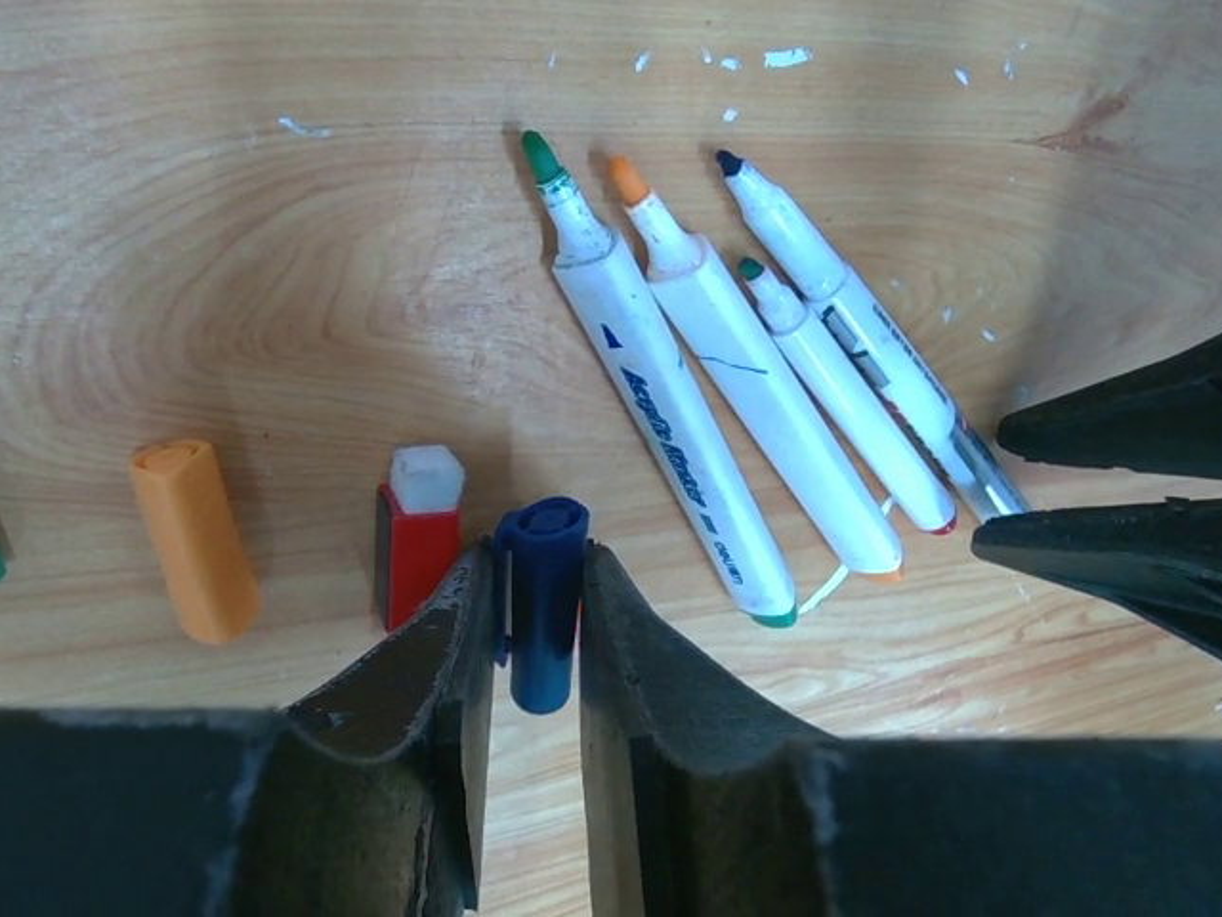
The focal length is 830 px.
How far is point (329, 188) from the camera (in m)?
0.119
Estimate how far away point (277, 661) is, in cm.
14.7
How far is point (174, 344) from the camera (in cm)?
12.0
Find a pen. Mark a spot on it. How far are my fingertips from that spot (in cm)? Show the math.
Where the fingertips would meet: pixel (539, 563), depth ≈ 14.9 cm
Pen: pixel (596, 272), depth ≈ 12.9 cm
Ahead = object depth - fingertip depth = 12.9 - 14.9 = -2.0 cm
Right of the fingertips ≈ 0.9 cm
Down from the fingertips ≈ -4.8 cm
Total distance = √(ahead² + right² + down²) = √((-2.0)² + 0.9² + (-4.8)²) = 5.3 cm
